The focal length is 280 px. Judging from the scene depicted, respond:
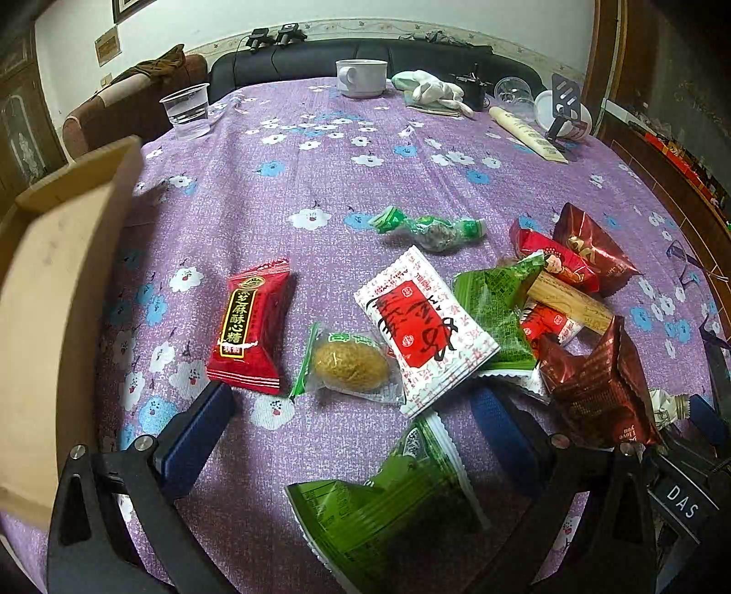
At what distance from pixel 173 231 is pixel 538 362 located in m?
0.24

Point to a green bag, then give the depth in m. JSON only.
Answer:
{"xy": [496, 306], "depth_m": 0.093}

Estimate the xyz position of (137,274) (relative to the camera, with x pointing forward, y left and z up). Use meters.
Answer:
(0.152, 0.147, 0.017)

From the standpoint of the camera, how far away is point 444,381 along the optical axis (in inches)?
3.37

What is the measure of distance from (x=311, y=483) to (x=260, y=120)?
0.41 m

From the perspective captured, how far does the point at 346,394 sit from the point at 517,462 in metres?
0.07

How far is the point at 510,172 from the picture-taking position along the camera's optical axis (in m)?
0.23

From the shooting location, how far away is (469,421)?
0.337ft

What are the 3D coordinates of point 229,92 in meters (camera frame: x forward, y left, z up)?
(1.093, 0.652, 1.102)

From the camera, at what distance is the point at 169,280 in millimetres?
135

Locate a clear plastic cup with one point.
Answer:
[186, 111]

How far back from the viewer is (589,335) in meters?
0.12

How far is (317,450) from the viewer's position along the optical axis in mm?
99

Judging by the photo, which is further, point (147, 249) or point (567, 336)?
point (147, 249)

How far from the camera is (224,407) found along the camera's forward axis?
0.322 feet

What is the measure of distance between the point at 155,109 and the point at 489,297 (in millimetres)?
1587

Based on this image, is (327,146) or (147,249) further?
(327,146)

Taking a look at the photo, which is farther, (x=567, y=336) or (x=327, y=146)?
(x=327, y=146)

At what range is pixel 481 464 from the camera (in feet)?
0.30
